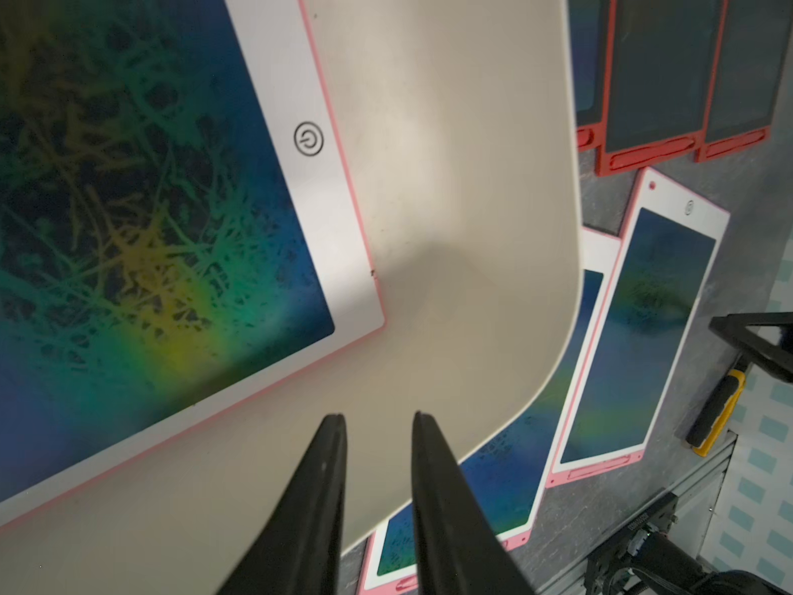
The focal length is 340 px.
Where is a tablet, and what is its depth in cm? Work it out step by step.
Position in the image: (672, 231)
Endpoints: (602, 472), (685, 188)
Span in pixels = sqrt((685 - 602)**2 + (472 - 188)**2) = 296 px
True span ~ 29.3 cm
Depth = focal length * true span / span in pixels = 340 * 29.3 / 296 = 33.7 cm
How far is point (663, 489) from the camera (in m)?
0.495
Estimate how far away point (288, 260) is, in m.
0.158
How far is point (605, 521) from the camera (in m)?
0.434
